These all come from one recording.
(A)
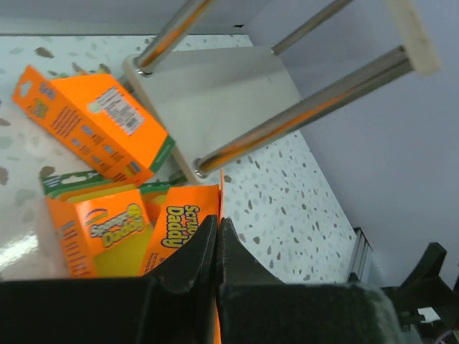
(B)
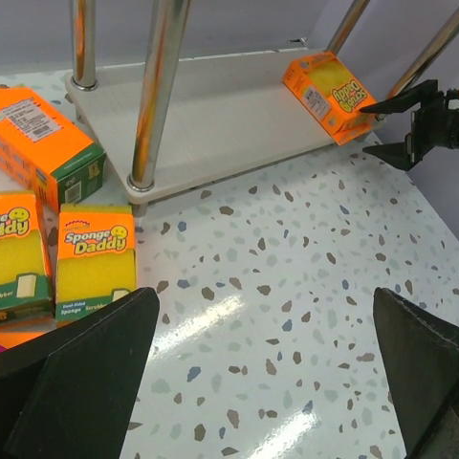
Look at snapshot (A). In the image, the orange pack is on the left.
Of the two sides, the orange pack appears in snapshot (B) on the right.
